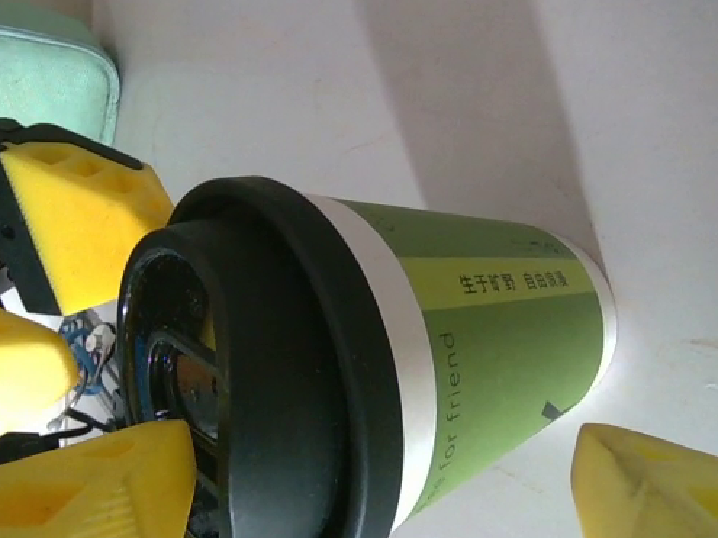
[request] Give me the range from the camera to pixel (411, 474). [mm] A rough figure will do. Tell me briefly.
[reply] Around 104 mm.
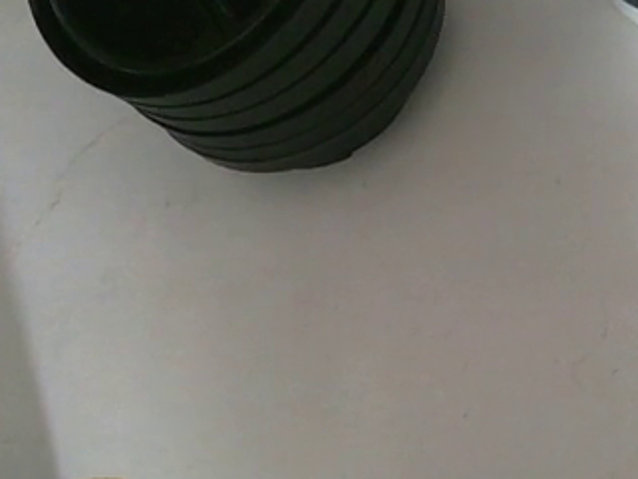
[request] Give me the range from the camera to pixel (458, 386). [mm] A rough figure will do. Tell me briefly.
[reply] Around 188 mm.
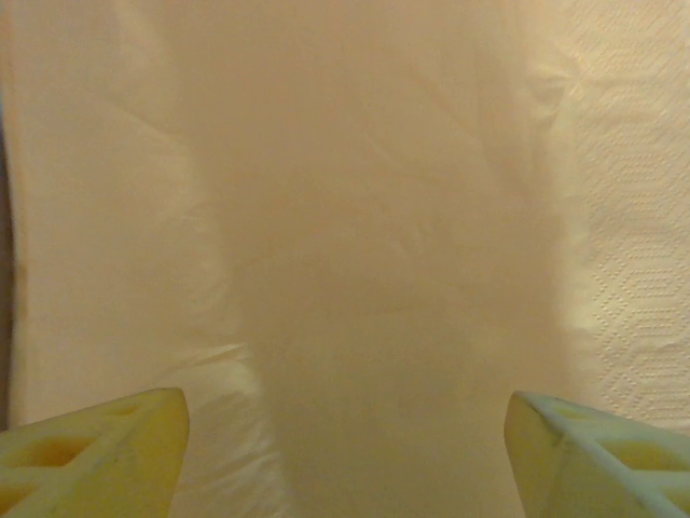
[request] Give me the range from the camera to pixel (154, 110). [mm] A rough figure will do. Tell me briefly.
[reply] Around 121 mm.
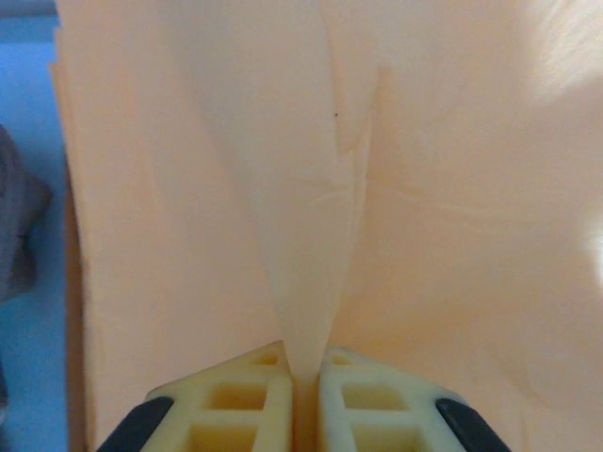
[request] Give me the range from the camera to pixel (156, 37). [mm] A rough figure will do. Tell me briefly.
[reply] Around 127 mm.
